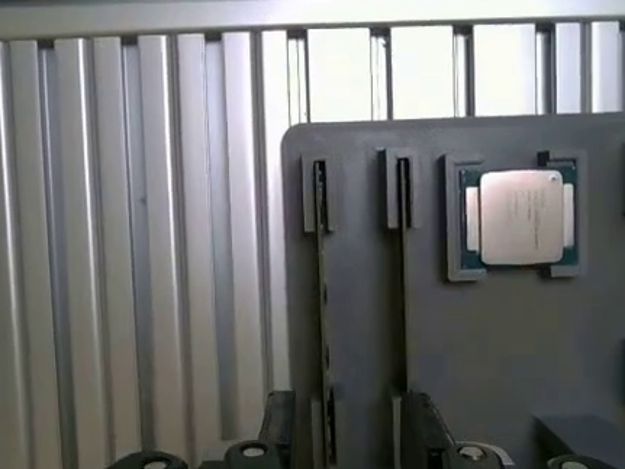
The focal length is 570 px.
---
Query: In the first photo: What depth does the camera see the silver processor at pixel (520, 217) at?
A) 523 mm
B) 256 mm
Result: B)
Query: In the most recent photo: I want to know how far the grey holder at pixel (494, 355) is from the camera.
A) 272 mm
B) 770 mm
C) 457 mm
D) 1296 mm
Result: A)
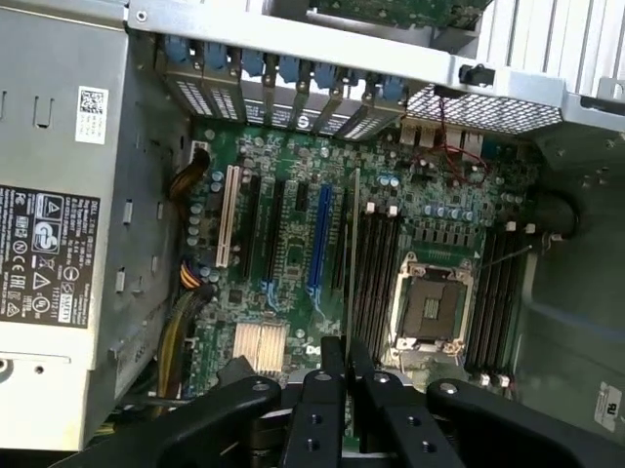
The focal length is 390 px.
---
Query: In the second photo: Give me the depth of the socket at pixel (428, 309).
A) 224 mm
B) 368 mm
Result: B)
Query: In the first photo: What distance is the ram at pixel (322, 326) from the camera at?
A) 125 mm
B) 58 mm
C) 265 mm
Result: C)
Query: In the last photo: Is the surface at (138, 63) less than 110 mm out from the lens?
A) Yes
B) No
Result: B)
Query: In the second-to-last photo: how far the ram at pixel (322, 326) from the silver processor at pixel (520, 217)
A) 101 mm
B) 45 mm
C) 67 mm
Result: A)
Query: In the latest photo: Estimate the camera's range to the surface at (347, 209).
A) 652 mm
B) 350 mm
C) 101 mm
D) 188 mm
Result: B)
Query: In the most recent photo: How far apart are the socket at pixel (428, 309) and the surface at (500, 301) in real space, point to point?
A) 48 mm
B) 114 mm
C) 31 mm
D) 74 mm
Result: D)
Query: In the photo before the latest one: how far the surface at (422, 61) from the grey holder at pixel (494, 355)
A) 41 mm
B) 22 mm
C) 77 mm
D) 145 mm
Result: D)
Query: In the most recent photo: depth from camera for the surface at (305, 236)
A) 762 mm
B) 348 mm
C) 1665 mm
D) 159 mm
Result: B)
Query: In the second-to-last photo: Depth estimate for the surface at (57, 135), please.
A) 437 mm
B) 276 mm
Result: B)
